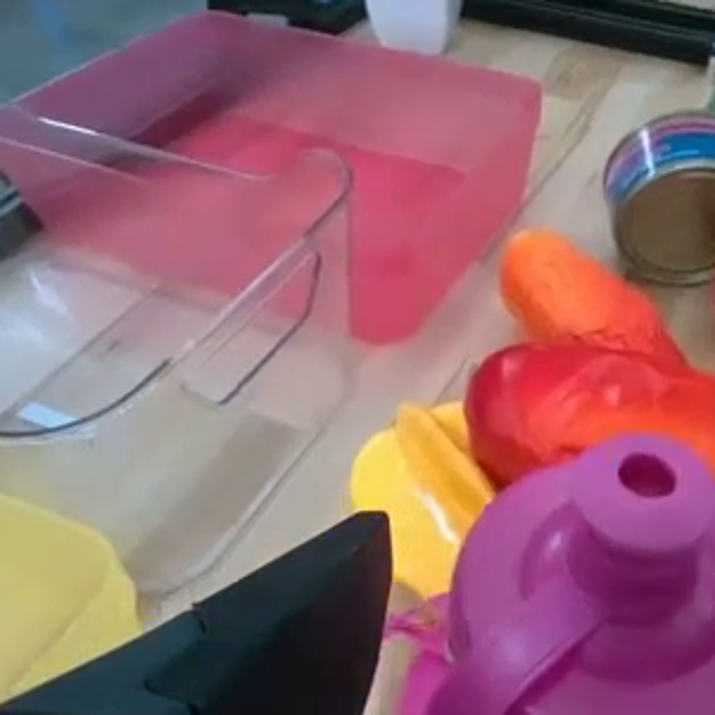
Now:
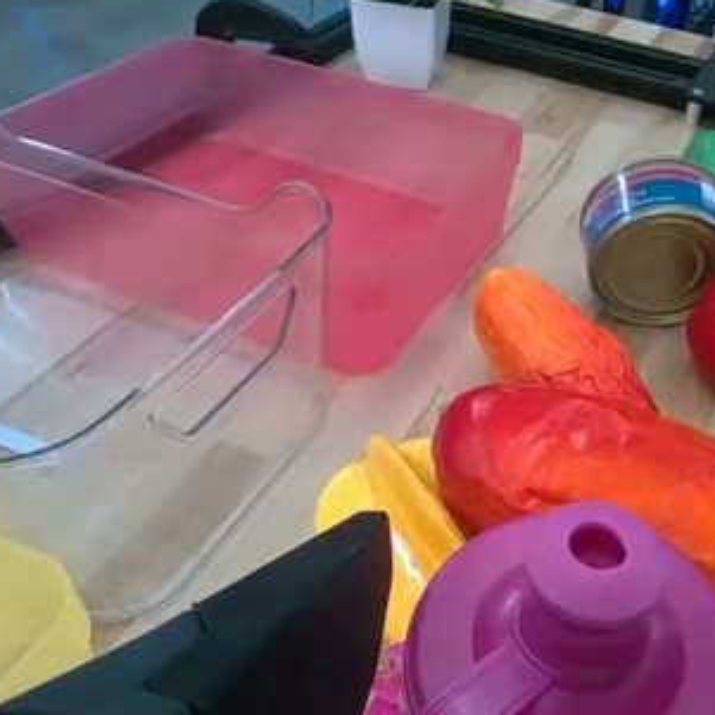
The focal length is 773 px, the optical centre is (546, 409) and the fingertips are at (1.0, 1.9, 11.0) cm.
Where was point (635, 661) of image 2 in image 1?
[686, 596]
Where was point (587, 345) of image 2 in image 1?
[616, 304]
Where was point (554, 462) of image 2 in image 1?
[588, 417]
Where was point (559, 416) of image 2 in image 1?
[591, 373]
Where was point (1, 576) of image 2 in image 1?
[45, 547]
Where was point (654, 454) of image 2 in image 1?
[689, 407]
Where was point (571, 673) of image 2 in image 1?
[622, 608]
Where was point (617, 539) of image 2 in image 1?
[667, 469]
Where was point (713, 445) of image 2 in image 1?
out of view
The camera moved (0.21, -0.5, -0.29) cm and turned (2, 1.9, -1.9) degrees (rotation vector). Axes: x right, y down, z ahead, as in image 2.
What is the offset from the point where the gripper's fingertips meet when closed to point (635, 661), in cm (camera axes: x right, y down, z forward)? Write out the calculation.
In image 1: (686, 596)
Lens distortion: small
Without the rotation = (686, 596) rotated by (-2, -1.9, 1.9) degrees = (654, 628)
Shift in y = 628 - 661 = -33 px
Pixels from centre = 628 - 409 = 219 px
Depth = (focal length * move down - pixels from centre * move ahead) / shift = (773 * (-0.5) - 219 * (-0.29)) / (-33) = (-386.5 - (-63.51)) / (-33) = -322.99 / (-33) = 9.8 cm
Right of the camera = (x - centre x) * depth / focal length = (635 - 546) * 9.8 / 773 = 1.1 cm
Down from the camera = (y - centre y) * depth / focal length = (661 - 409) * 9.8 / 773 = 3.2 cm
From the fingertips = (right, down, depth) - fingertips = (1.1, 3.2, 9.8) - (1.0, 1.9, 11.0) = (0.1, 1.3, -1.2) cm
Between the fingers? yes
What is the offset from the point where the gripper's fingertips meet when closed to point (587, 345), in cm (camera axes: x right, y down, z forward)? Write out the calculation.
In image 1: (616, 304)
Lens distortion: small, but the shift is too small to rely on once the turn is undone
Depth by eye: about 34.1 cm
Right of the camera = (x - centre x) * depth / focal length = (587 - 546) * 34.1 / 773 = 1.8 cm
Down from the camera = (y - centre y) * depth / focal length = (345 - 409) * 34.1 / 773 = -2.8 cm
From the fingertips = (right, down, depth) - fingertips = (1.8, -2.8, 34.1) - (1.0, 1.9, 11.0) = (0.8, -4.7, 23.1) cm
Between the fingers? no
